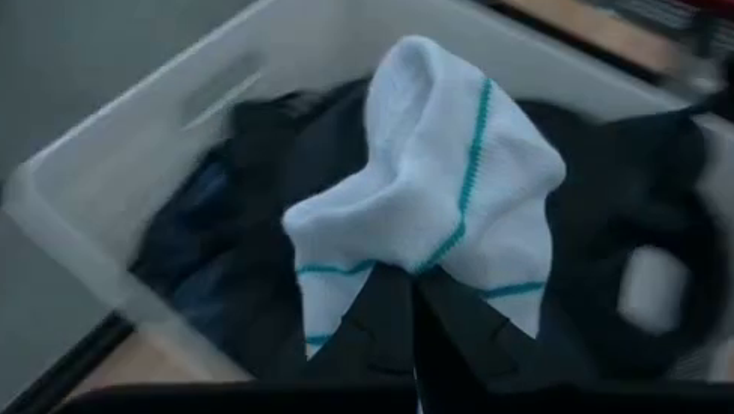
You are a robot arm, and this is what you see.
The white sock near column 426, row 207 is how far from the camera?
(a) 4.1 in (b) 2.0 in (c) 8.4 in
(a)
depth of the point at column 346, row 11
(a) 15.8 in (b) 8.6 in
(a)
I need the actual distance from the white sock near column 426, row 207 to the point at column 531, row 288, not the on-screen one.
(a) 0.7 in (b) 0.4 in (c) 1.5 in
(c)
